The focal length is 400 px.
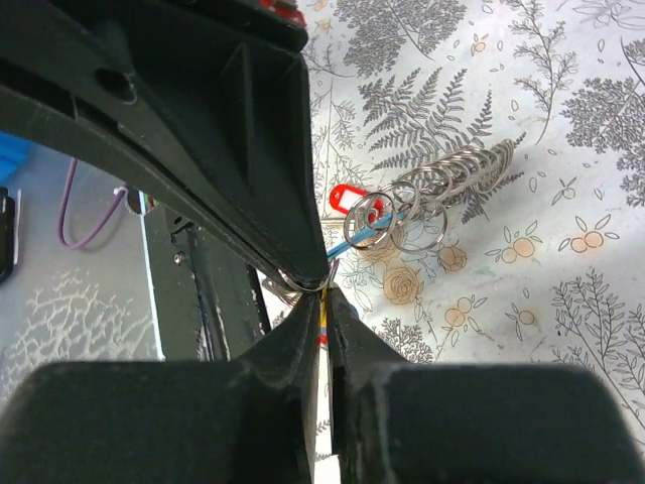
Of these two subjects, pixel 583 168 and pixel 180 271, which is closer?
pixel 583 168

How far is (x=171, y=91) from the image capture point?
0.376ft

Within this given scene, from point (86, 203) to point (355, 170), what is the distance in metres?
0.400

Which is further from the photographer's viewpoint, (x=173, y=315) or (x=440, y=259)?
(x=173, y=315)

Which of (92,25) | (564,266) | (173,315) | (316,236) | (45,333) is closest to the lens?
(92,25)

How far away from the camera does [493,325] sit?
0.240 meters

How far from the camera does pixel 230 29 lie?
0.117m

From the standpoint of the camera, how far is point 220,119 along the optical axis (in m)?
0.123

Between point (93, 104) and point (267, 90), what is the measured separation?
0.060 metres

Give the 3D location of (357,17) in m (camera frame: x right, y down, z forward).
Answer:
(0.028, -0.209, 0.357)

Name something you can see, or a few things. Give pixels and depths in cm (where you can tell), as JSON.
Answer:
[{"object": "light blue tag", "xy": [370, 230]}, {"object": "red tag", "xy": [348, 195], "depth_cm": 31.5}, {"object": "thin metal keyring", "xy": [315, 289]}, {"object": "chain-like coil", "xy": [461, 166]}]

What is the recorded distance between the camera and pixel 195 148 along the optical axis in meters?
0.110

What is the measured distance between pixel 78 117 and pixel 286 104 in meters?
0.067

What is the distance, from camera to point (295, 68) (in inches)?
5.48

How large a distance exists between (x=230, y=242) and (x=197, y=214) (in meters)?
0.014

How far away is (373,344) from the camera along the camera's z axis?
89 millimetres

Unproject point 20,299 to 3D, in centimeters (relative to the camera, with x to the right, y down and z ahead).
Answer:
(-43.2, 7.6, 55.2)

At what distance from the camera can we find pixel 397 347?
0.266 meters
